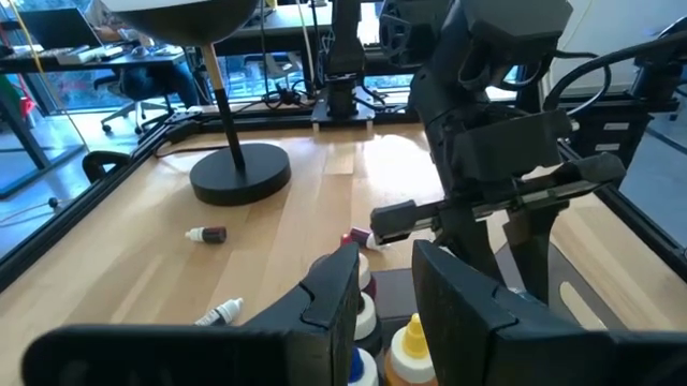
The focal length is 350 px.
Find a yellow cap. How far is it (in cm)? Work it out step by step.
Pixel: (415, 350)
Edges: (408, 324), (418, 358)
Apparent size = √((418 - 408)² + (358 - 324)²) = 35 px
Physical size ≈ 1.9 cm
Distance = focal length · physical size / apparent size = 350 · 1.9 / 35 = 19.0 cm
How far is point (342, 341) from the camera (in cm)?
7.0
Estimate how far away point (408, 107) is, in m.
0.718
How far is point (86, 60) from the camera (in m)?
1.801
